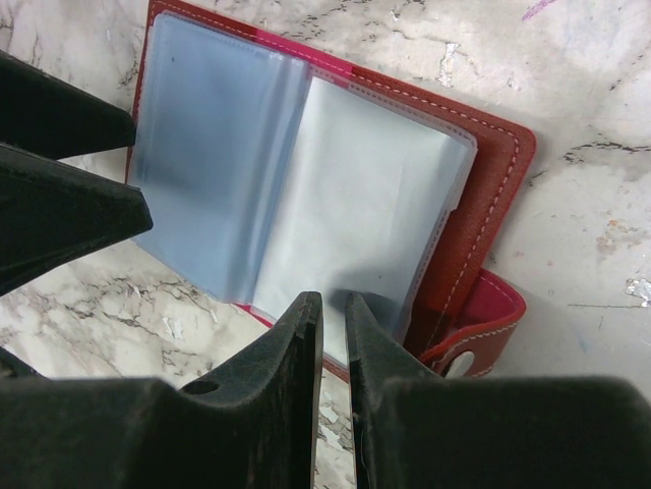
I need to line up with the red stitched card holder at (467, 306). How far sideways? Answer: My estimate is 4.1 cm right.
